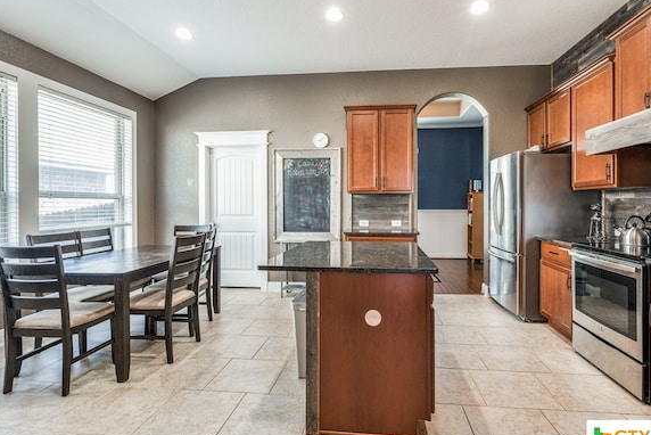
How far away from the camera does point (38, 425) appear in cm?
195

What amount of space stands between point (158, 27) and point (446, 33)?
2.89 m

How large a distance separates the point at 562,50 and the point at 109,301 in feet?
17.2

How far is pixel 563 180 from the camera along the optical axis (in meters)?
3.50

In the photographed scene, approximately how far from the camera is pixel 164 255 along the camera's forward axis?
10.4 feet

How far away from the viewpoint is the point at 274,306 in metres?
4.25

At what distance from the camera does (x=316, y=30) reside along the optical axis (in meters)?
3.63

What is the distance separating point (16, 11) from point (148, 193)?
2615 mm

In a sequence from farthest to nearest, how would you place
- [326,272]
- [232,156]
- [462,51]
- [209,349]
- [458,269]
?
1. [458,269]
2. [232,156]
3. [462,51]
4. [209,349]
5. [326,272]

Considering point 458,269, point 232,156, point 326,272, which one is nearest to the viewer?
point 326,272

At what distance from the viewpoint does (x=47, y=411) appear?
2.08 meters

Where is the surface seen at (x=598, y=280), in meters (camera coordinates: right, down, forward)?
(1.91, 0.44, 2.58)

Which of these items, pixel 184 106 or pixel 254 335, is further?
pixel 184 106

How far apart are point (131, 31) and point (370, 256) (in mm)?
3390

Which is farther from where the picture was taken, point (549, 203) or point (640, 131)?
point (549, 203)

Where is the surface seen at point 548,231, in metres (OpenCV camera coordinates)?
(2.15, 0.14, 3.54)

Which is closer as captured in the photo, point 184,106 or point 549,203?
point 549,203

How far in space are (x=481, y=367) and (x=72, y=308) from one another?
2.93m

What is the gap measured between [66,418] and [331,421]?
4.81 feet

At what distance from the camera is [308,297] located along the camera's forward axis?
1824mm

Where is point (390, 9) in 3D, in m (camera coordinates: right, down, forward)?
(0.58, -1.86, 3.24)

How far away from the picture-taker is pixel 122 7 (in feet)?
10.4

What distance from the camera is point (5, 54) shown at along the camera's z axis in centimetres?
306
